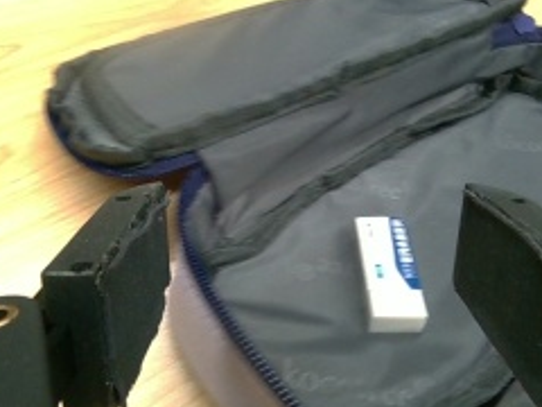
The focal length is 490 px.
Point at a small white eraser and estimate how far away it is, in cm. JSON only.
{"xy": [389, 265], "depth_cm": 16.9}
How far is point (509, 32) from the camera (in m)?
0.23
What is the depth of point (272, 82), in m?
0.18
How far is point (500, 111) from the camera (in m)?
0.24
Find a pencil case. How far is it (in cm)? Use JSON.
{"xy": [362, 93], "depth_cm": 19.7}
